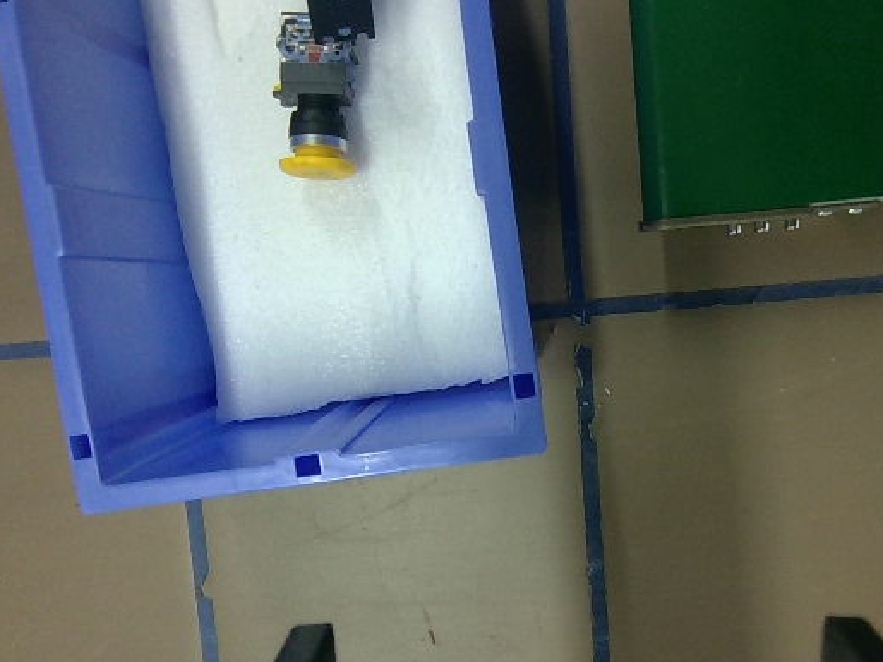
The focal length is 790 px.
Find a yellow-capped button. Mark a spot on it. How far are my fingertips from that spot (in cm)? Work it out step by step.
Where the fingertips would meet: pixel (572, 639), depth ≈ 16.0 cm
Yellow-capped button: pixel (312, 162), depth ≈ 40.1 cm
Forward = object depth - fingertip depth = 40.1 - 16.0 = 24.1 cm
Right of the fingertips ≈ -11.2 cm
Down from the fingertips ≈ -15.5 cm
Distance = √(forward² + right² + down²) = √(24.1² + (-11.2)² + (-15.5)²) = 30.8 cm
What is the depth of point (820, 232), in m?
0.459
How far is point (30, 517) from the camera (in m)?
0.483
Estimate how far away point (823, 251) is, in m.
0.460
